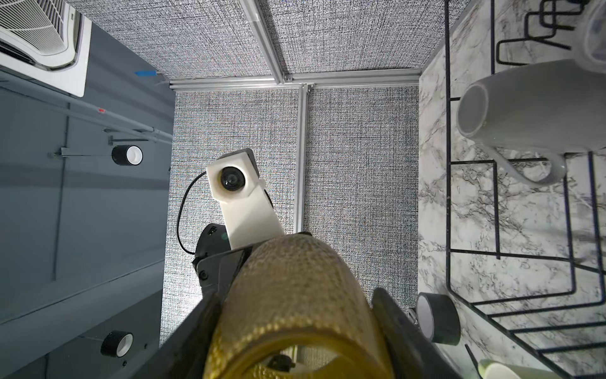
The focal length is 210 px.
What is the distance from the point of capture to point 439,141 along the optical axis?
22.60 inches

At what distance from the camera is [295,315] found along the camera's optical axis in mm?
66

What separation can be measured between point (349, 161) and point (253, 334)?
748 mm

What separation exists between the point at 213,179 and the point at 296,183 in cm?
66.4

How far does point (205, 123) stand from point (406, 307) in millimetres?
989

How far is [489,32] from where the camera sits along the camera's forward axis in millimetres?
396

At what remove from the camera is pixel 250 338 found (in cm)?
6.3

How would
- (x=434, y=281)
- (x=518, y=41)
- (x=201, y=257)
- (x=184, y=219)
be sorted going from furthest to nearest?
(x=184, y=219), (x=434, y=281), (x=518, y=41), (x=201, y=257)

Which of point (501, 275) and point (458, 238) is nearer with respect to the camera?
point (501, 275)

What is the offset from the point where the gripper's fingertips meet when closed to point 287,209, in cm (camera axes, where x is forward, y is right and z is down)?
(72.2, -3.0, 4.3)

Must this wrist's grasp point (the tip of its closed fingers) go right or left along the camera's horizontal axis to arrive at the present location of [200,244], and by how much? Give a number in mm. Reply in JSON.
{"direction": "left", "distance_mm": 109}

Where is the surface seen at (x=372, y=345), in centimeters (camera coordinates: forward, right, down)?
(6.6, 2.4, 4.7)

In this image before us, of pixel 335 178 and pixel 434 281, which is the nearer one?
pixel 434 281

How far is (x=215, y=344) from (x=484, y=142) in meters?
0.291

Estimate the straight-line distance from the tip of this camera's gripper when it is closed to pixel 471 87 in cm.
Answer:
27.2

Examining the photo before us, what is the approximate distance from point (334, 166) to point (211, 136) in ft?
1.711

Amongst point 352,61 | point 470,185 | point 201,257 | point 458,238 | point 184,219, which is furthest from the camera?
point 184,219

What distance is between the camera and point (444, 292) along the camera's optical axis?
518 mm

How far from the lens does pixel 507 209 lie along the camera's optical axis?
34.5cm

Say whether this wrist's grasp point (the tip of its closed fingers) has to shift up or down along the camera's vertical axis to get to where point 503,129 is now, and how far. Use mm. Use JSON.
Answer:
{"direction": "up", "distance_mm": 99}

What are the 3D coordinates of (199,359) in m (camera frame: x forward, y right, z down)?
(0.062, -0.028, 0.048)

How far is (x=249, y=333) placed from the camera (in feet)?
0.211

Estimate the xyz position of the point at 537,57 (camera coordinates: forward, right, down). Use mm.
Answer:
(299, 345, -166)

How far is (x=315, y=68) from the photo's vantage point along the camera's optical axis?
767 mm

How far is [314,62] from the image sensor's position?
73.3 centimetres

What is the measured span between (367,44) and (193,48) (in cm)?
55.1
